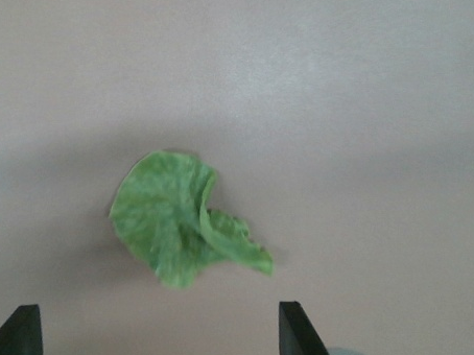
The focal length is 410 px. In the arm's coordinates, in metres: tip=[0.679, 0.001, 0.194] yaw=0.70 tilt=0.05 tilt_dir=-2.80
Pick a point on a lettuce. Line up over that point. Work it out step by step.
Lettuce: at (181, 220)
Where the gripper would land: (185, 206)
Error right in the image: about -0.005 m
Error up in the image: about -0.013 m
Image right, in the arm's axes = (cos(yaw), sin(yaw)) = (cos(0.70), sin(0.70)) = (0.765, 0.644)
Image up, in the arm's axes = (-sin(yaw), cos(yaw)) = (-0.644, 0.765)
Move = error right * image right + error up * image up = -0.005 * (0.765, 0.644) + (-0.013) * (-0.644, 0.765) = (0.005, -0.013) m
Target = tip + move = (0.679, 0.001) + (0.005, -0.013) = (0.684, -0.012) m
Length of the move = sqrt(0.005^2 + (-0.013)^2) = 0.014 m
Already lined up (within 0.02 m)? 0.014 < 0.02, so yes
